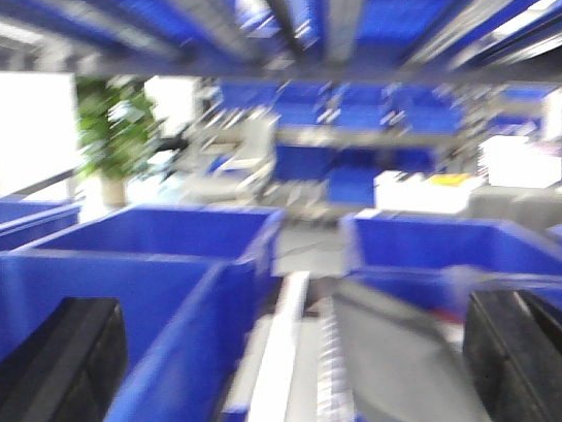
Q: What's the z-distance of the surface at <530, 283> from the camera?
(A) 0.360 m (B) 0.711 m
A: (B)
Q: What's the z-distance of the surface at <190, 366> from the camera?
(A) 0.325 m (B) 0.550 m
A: (B)
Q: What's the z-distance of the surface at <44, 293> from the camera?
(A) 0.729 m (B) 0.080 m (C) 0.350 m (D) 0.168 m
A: (A)
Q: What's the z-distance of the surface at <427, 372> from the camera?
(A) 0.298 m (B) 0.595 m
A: (B)
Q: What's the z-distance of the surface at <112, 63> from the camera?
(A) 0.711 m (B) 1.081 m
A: (B)
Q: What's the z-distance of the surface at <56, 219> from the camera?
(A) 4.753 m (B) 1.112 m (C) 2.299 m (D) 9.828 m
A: (B)
